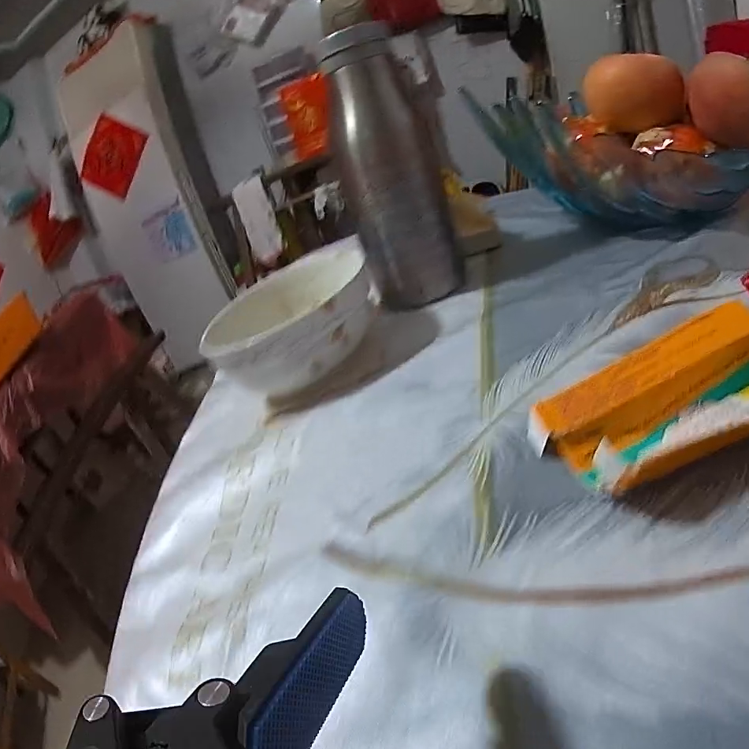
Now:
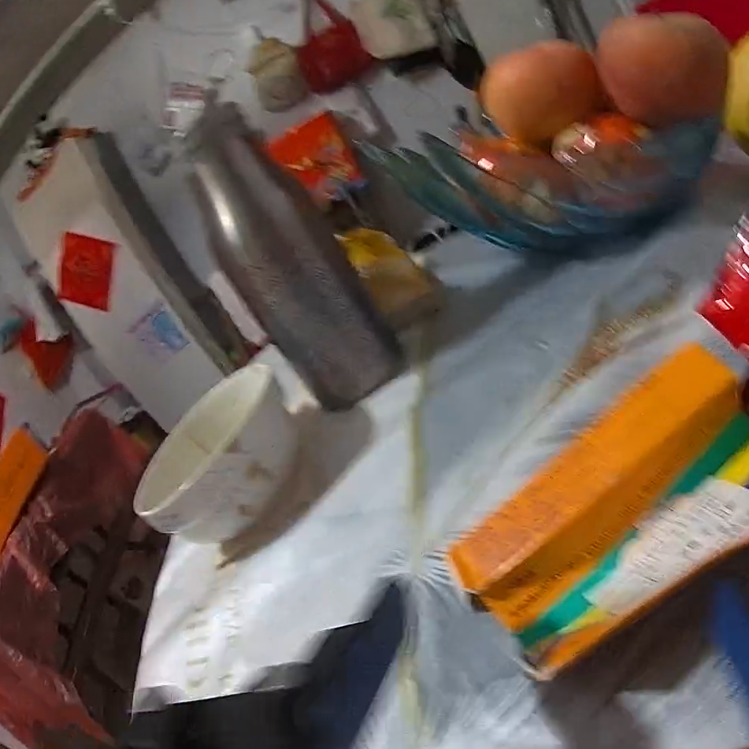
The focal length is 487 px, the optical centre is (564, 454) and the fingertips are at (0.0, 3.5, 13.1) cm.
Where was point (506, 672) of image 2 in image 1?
[569, 501]
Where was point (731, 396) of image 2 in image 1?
out of view
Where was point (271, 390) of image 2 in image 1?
[365, 272]
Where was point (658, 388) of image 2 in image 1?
[710, 321]
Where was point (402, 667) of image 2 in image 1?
[478, 492]
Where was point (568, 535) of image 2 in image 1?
[634, 407]
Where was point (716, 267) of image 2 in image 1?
out of view
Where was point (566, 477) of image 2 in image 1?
[636, 367]
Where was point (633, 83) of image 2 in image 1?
[712, 106]
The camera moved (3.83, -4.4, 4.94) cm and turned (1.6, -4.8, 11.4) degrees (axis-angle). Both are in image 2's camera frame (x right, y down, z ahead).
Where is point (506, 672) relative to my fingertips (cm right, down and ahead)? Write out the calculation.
Match in image 1: (569, 501)
Lens distortion: too large to triangulate
Estimated depth ≈ 13.3 cm
Right of the camera ≈ -1.7 cm
Down from the camera ≈ 6.5 cm
Offset = (right, down, depth) - fingertips = (-1.7, 6.5, 13.3) - (0.0, 3.5, 13.1) = (-1.7, 3.0, 0.2) cm
Between the fingers? no
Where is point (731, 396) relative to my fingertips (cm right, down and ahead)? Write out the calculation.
Match in image 1: out of view, so can't triangulate
Estimated depth ≈ 14.2 cm
Right of the camera ≈ 5.1 cm
Down from the camera ≈ -1.8 cm
Offset = (right, down, depth) - fingertips = (5.1, -1.8, 14.2) - (0.0, 3.5, 13.1) = (5.1, -5.3, 1.1) cm
Between the fingers? no
